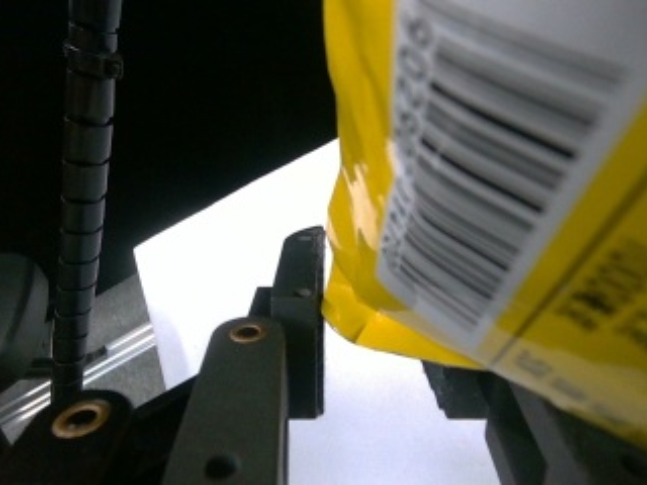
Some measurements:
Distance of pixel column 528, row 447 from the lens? 70 mm
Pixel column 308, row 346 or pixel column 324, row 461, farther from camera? pixel column 324, row 461
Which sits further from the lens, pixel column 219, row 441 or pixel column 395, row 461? pixel column 395, row 461
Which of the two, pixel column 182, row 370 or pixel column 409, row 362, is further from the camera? pixel column 182, row 370
